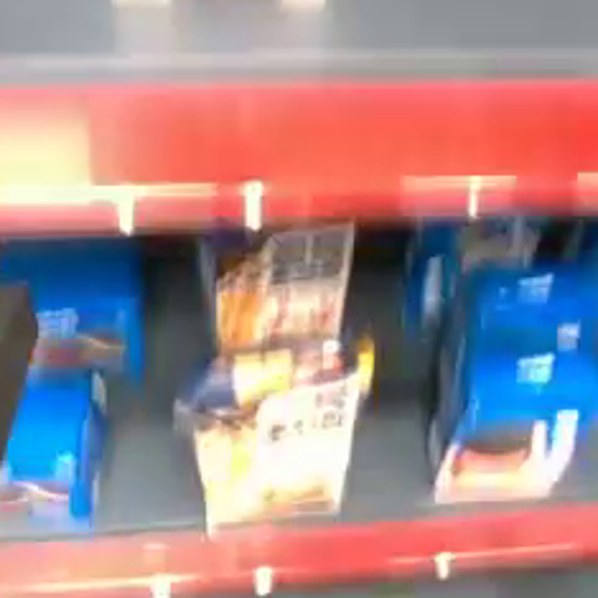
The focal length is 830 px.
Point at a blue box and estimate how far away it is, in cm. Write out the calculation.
Pixel: (47, 492)
Opposite edges: (41, 524), (62, 373)
Size in pixels = √((62 − 41)² + (524 − 373)²) = 152 px
Real size ≈ 11.6 cm
Depth = focal length × real size / size in pixels = 830 × 11.6 / 152 = 63.3 cm
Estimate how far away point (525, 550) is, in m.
0.666
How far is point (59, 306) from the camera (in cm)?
63.1
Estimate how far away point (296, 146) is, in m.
0.298
